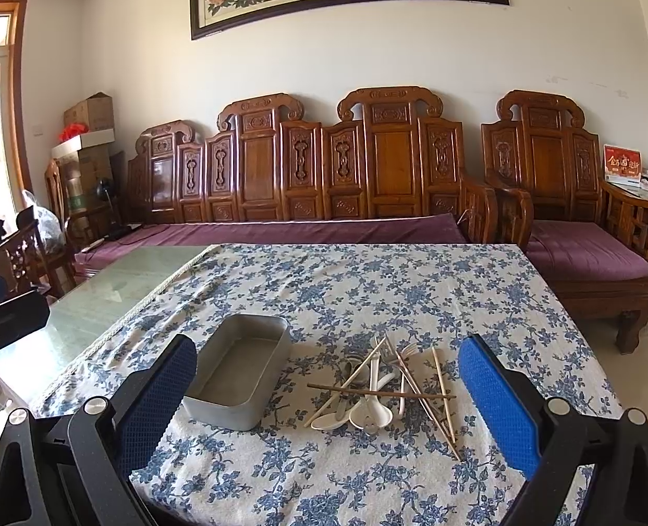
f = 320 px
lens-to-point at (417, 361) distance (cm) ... 49
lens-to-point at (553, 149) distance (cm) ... 124
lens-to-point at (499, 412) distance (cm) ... 8
